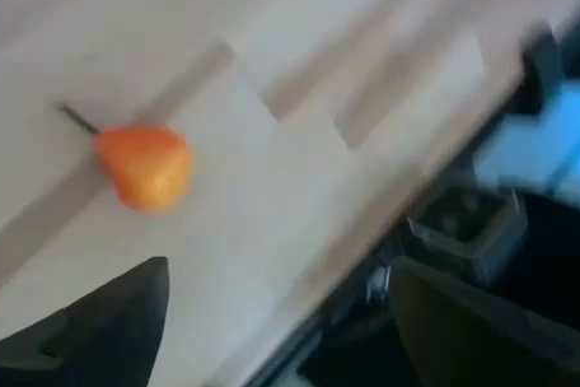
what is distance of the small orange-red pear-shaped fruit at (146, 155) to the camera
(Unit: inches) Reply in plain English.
From where the picture was taken, the small orange-red pear-shaped fruit at (146, 155) is about 5.5 inches away.

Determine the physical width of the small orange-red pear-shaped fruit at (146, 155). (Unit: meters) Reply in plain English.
In reality, the small orange-red pear-shaped fruit at (146, 155) is 0.028 meters wide.

